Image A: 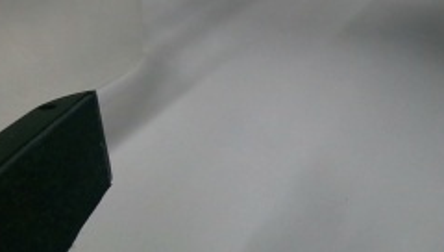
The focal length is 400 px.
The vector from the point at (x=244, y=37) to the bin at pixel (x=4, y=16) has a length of 5.6 in.
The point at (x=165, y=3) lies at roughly 11.4 in from the camera.
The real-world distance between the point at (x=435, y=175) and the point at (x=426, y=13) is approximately 6.2 in.
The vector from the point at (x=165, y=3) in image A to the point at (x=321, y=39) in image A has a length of 4.4 in.
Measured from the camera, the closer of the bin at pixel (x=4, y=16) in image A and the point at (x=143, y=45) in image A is the bin at pixel (x=4, y=16) in image A.
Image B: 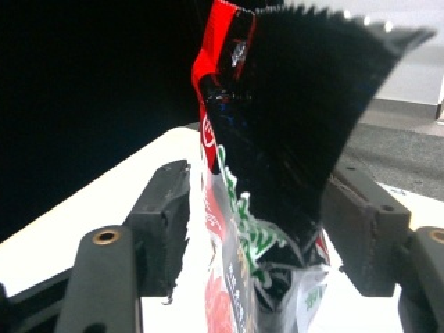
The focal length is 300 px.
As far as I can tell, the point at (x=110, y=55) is 42.7 in from the camera.
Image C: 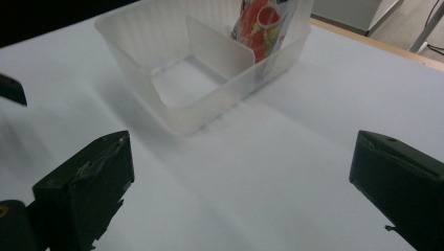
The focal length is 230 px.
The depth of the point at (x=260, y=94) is 11.4 in.
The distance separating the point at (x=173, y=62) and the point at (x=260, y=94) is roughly 5.4 in.
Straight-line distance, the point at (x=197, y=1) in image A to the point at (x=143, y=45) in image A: 3.1 in.
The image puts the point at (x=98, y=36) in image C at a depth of 15.4 in.
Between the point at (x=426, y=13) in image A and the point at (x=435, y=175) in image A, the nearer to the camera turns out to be the point at (x=435, y=175) in image A.
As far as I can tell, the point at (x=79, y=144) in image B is 43.6 in from the camera.
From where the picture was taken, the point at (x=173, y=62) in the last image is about 13.1 in away.
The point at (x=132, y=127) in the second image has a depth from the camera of 48.6 in.
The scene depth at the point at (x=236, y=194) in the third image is 8.3 in.
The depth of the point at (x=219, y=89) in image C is 8.8 in.
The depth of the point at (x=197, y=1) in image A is 11.5 in.
